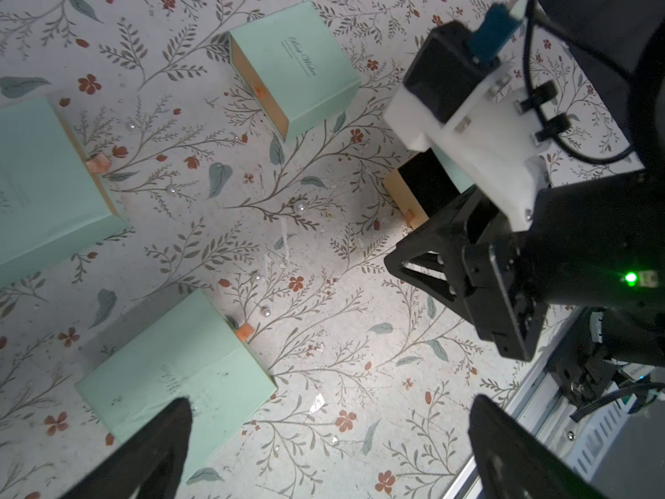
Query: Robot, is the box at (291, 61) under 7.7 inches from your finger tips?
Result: No.
